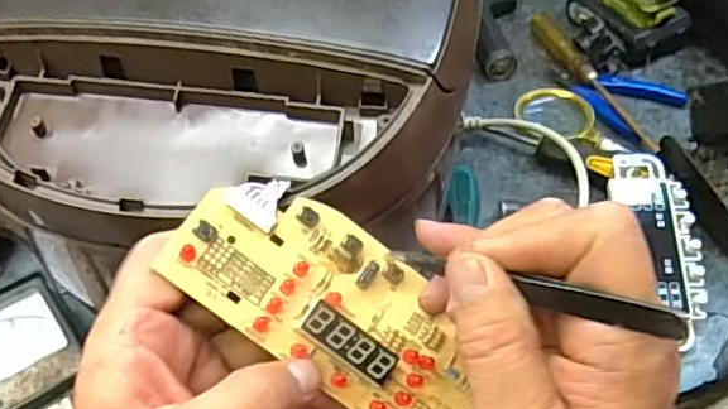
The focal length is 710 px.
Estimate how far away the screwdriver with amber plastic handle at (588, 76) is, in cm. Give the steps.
Edge pixels: (533, 17), (647, 151)
Real size ≈ 16.3 cm
Size in pixels = √((647 - 533)² + (151 - 17)²) = 176 px
Depth = focal length × real size / size in pixels = 710 × 16.3 / 176 = 65.8 cm
